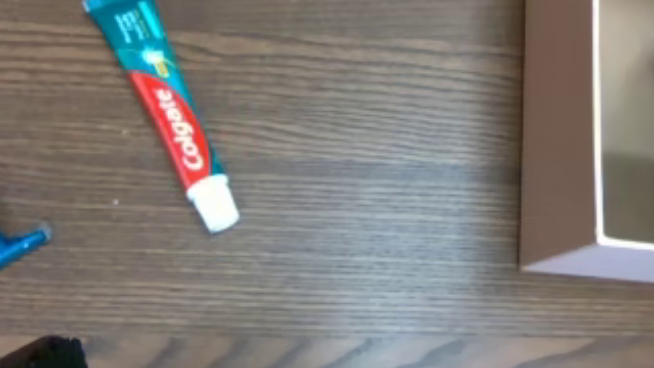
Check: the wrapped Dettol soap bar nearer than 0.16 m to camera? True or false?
I can't see the wrapped Dettol soap bar here.
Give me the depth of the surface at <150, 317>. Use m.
0.334 m
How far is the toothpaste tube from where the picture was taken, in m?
0.334 m
